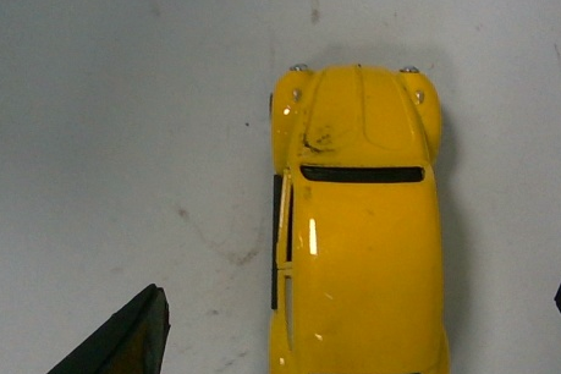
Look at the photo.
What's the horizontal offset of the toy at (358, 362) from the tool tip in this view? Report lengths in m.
right by 0.005 metres

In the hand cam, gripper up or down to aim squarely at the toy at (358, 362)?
down

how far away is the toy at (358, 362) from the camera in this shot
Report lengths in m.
0.109 metres

